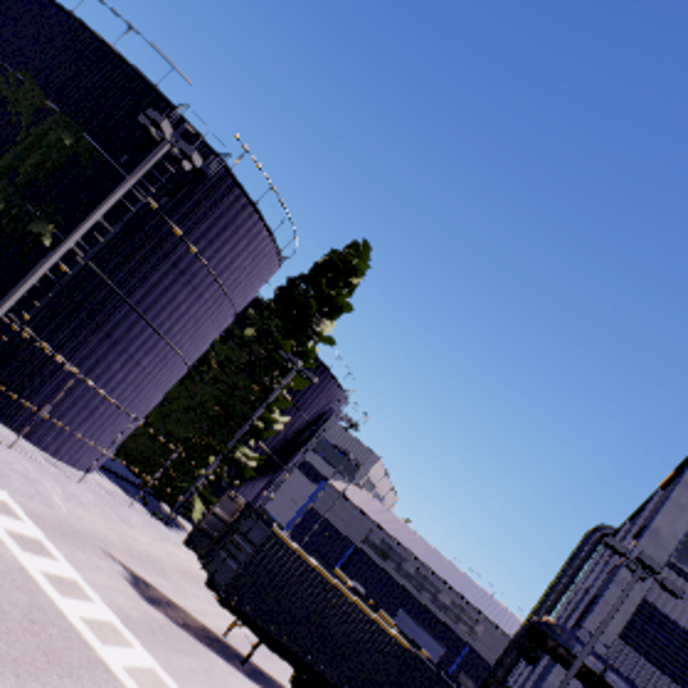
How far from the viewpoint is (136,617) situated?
2065cm

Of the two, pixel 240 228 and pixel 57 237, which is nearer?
pixel 57 237

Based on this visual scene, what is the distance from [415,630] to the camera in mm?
73468

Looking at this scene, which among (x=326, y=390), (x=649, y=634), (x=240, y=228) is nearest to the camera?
(x=649, y=634)

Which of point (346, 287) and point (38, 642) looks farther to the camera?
point (346, 287)

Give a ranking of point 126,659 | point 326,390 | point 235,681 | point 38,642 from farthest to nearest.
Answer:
point 326,390
point 235,681
point 126,659
point 38,642

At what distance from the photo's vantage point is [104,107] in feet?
87.9

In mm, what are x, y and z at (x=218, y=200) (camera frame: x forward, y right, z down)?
(29577, -4883, -5563)

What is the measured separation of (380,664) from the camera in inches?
1090

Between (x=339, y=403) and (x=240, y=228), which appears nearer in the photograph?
(x=240, y=228)

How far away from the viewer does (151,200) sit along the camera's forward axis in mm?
27957

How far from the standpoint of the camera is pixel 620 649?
25.8 meters

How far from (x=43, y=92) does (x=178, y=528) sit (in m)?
23.5

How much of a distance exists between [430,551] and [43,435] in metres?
58.3

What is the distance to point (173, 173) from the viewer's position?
1108 inches

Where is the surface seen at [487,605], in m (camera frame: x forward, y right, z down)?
(75.76, 12.70, 23.26)

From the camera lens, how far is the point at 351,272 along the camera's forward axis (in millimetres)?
43777

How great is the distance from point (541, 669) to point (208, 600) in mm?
13332

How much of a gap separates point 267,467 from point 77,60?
2921cm

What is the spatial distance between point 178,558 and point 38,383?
1047cm

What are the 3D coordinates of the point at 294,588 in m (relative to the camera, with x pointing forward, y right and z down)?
(25.47, -1.62, 7.43)

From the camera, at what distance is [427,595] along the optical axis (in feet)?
237

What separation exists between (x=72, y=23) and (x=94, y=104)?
3.26 metres
